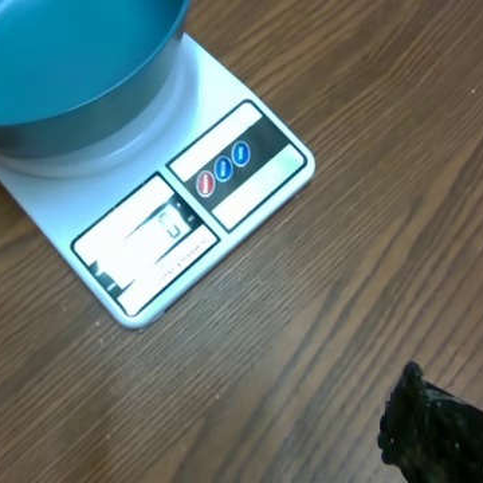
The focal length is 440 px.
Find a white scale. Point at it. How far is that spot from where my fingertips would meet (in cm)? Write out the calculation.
Where the fingertips would meet: at (183, 396), depth ≈ 9.5 cm
White scale: at (146, 203), depth ≈ 25.4 cm
Ahead = object depth − fingertip depth = 25.4 − 9.5 = 15.9 cm
Right of the fingertips ≈ -2.3 cm
Down from the fingertips ≈ -5.7 cm
Total distance = √(ahead² + right² + down²) = √(15.9² + (-2.3)² + (-5.7)²) = 17.0 cm
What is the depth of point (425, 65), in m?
0.297
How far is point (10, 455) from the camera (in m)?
0.237
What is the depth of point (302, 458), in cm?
23.1
